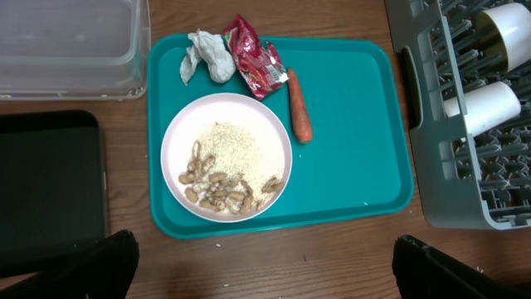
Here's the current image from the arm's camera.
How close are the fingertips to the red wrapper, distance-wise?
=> Estimated at 376 millimeters.
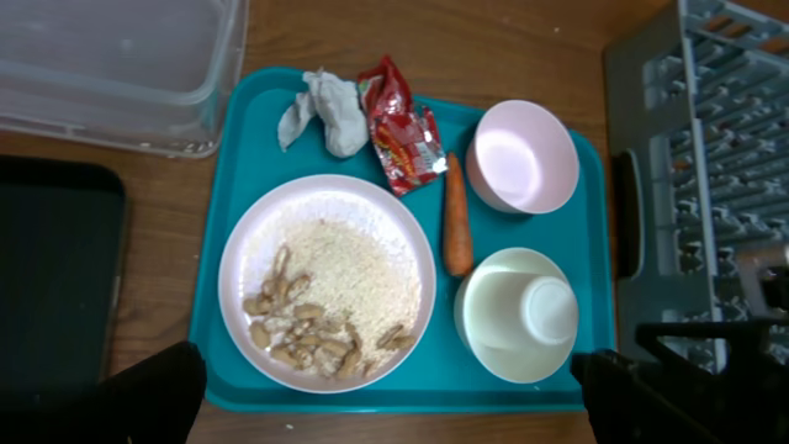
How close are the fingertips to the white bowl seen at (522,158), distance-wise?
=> Estimated at 389 millimeters.
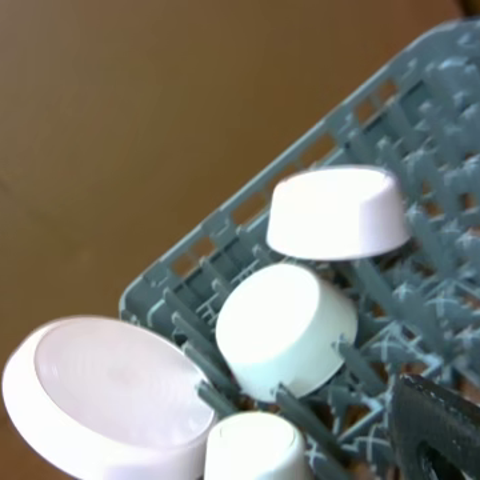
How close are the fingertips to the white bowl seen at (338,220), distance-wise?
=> Estimated at 265 millimeters.
